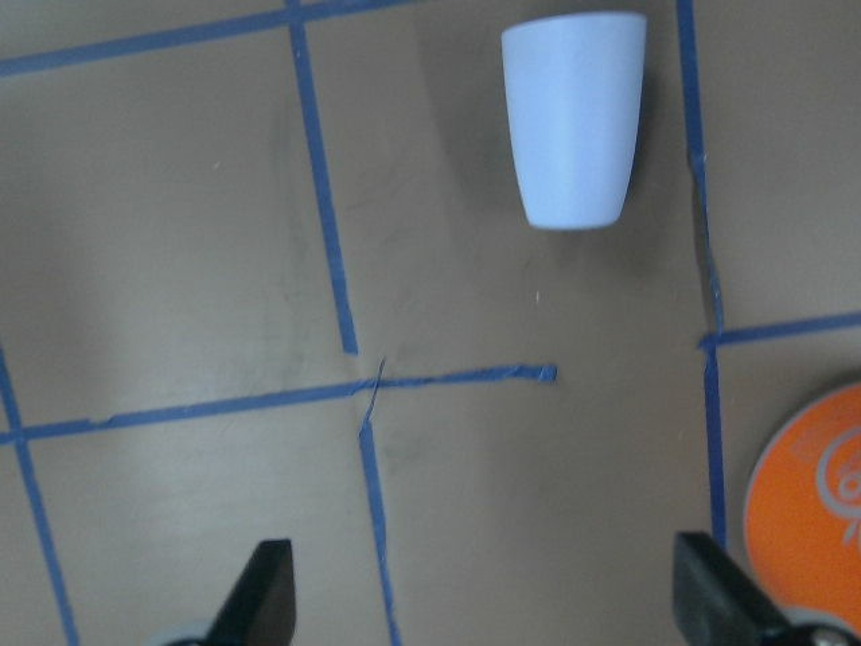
Along the camera's viewing axis, the cup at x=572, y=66 is 31 cm out.
Relative to where the gripper currently aims, the cup lies 6 cm to the right and 17 cm up.
